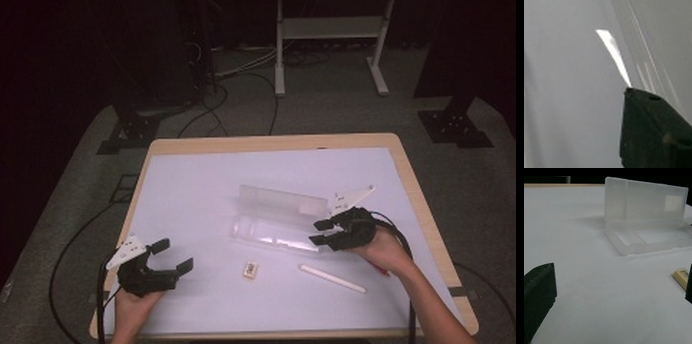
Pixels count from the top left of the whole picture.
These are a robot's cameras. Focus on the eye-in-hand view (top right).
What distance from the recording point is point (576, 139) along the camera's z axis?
0.173 meters

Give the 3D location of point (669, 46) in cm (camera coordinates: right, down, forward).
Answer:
(3.4, -2.2, 20.9)

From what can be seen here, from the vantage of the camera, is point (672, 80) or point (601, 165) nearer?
point (601, 165)

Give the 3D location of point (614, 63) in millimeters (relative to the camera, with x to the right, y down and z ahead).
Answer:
(3, -11, 198)

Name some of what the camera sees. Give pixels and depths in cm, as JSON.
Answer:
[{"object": "box", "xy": [573, 49], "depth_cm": 20.0}]

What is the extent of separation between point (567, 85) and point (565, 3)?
0.195 feet

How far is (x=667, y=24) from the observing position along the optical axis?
21.7 cm

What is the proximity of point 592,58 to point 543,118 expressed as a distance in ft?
0.152

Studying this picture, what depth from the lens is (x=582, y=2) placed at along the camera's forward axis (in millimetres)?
218

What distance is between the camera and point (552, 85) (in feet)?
0.611

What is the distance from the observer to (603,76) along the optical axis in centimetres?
19.3

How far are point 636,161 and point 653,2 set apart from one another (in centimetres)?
15.2

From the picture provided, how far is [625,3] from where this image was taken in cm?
22.2

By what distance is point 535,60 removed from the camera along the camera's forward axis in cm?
19.3

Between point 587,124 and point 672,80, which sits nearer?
point 587,124

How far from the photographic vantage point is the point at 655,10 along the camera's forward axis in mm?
222

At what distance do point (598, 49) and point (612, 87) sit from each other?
0.085 feet
